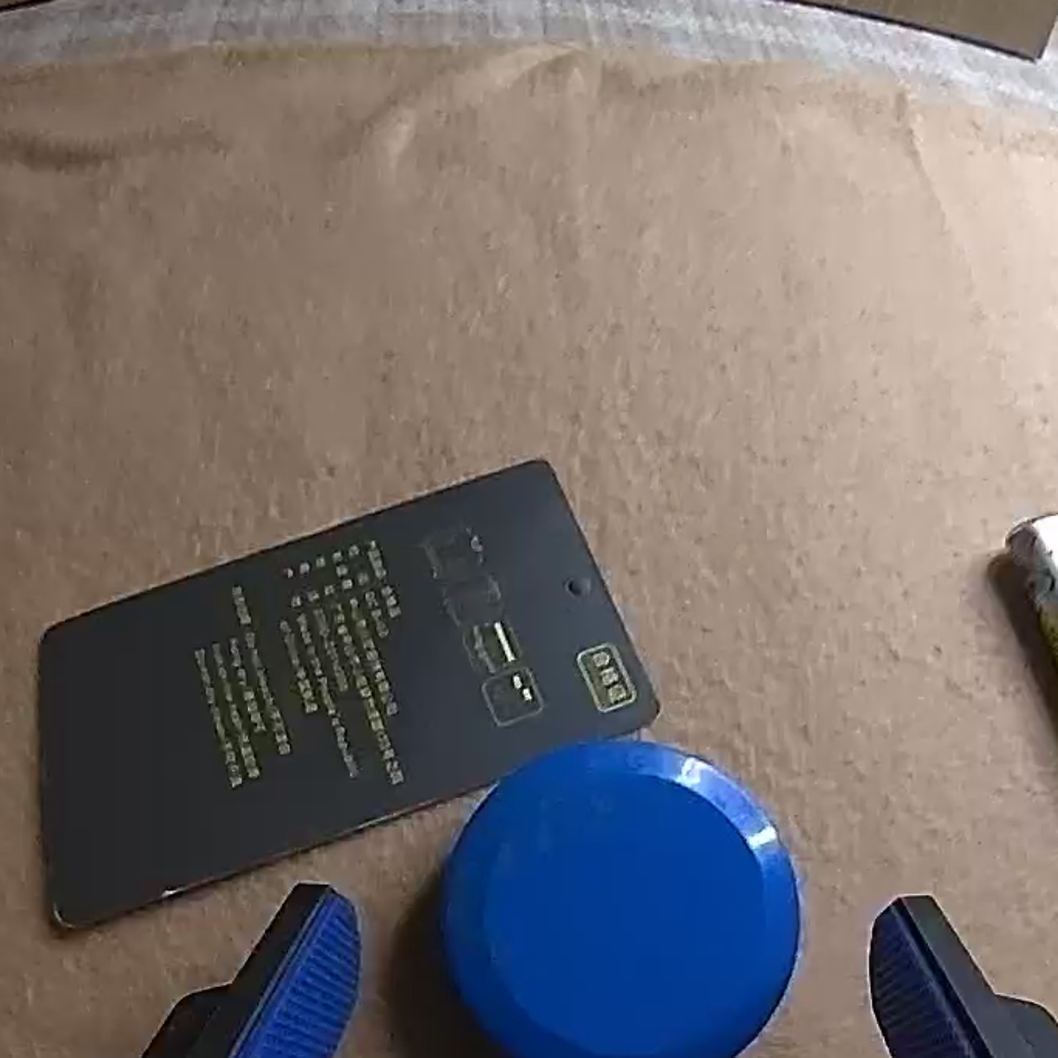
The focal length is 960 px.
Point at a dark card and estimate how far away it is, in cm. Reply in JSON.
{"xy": [262, 707], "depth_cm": 14.3}
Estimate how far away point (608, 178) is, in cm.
20.4
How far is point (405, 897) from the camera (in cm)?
13.6
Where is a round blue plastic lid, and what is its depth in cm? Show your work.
Location: (623, 889)
Opposite edges: (443, 917), (798, 917)
Size in pixels = 798 - 443 = 355 px
True size ≈ 5.0 cm
Depth = focal length * true size / size in pixels = 960 * 5.0 / 355 = 13.5 cm
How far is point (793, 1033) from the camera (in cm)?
13.6
